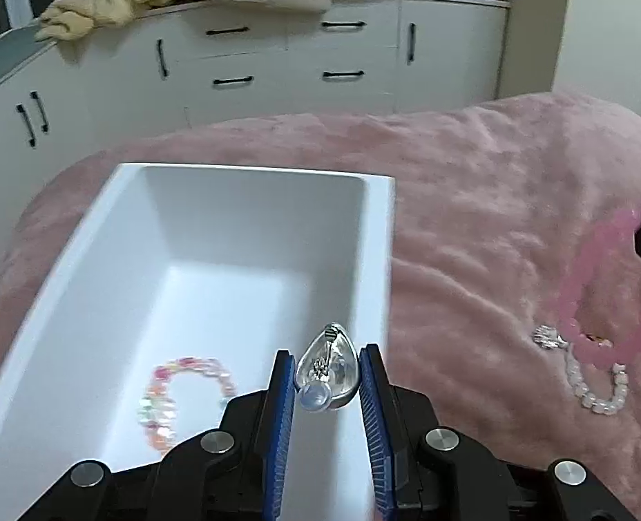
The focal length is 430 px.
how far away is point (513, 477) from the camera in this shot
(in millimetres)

Approximately 71 millimetres

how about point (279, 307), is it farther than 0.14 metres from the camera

Yes

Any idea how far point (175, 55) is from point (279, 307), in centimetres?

Approximately 119.7 centimetres

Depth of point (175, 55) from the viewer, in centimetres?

Approximately 118.8 centimetres

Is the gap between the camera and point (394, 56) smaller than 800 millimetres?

No

